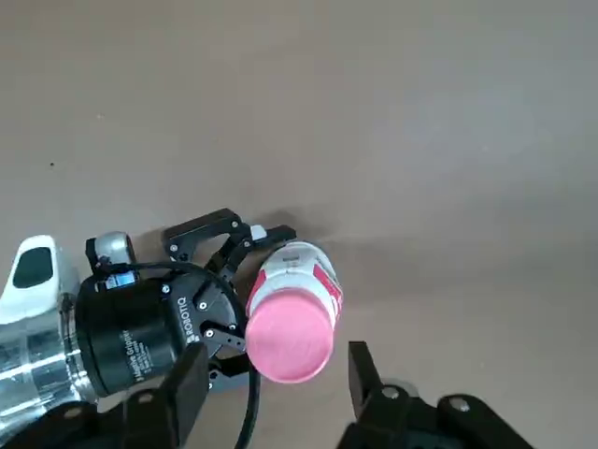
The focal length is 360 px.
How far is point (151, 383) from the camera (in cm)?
30.3
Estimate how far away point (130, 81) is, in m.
0.360
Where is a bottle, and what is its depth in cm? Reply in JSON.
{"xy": [295, 298], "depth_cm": 16.2}
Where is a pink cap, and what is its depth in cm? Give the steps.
Pixel: (290, 334)
Endpoints: (289, 288), (289, 383)
Size in the image = 383 − 288 = 95 px
Real size ≈ 4.1 cm
Depth = focal length × real size / size in the image = 360 × 4.1 / 95 = 15.5 cm
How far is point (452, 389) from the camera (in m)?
0.351
